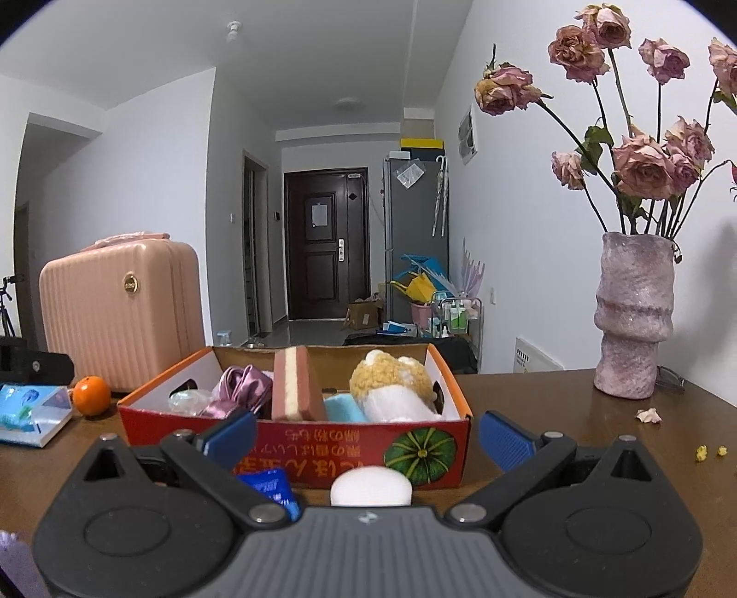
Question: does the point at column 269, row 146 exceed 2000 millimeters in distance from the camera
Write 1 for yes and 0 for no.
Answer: 1

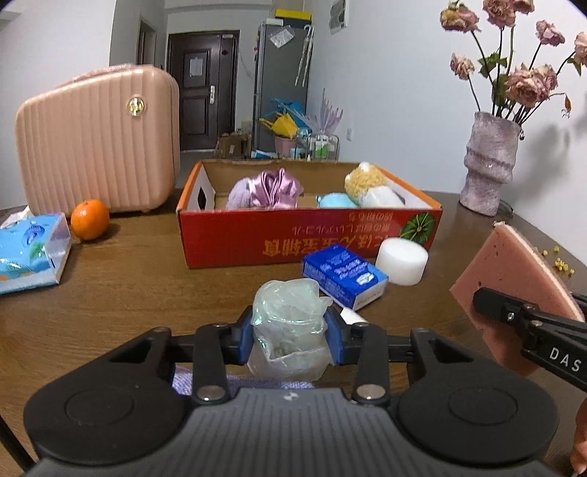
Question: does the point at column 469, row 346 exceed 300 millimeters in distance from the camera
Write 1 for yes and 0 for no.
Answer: 0

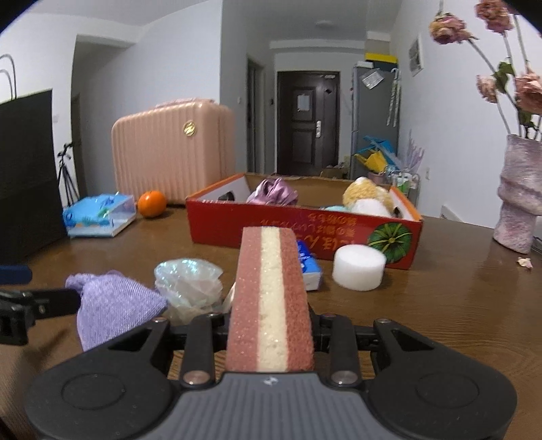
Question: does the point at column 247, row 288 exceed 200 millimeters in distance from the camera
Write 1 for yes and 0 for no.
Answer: 0

